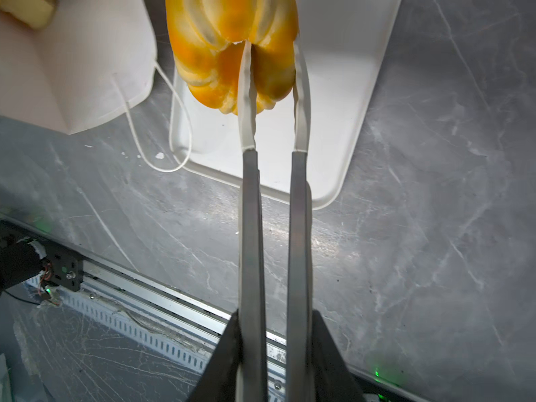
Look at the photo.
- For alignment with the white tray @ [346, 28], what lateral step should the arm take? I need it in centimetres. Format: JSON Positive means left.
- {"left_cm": -7.5}
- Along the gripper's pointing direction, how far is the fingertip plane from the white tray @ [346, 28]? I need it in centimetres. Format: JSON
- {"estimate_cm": 20.6}
